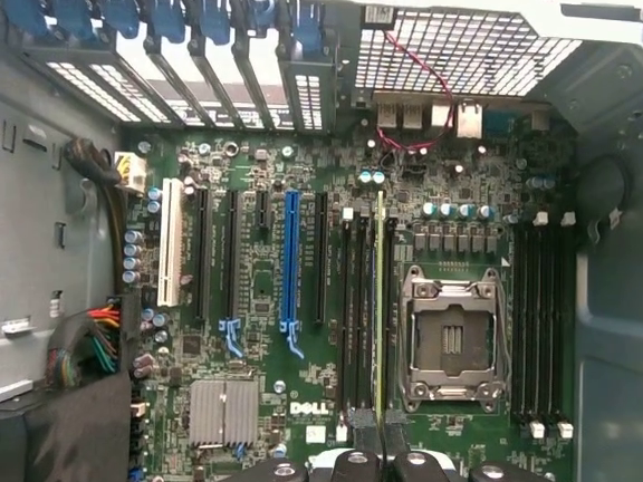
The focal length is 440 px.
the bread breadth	Bread not found.
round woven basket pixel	No round woven basket in view.
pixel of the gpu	Gpu not found.
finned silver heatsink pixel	(224, 412)
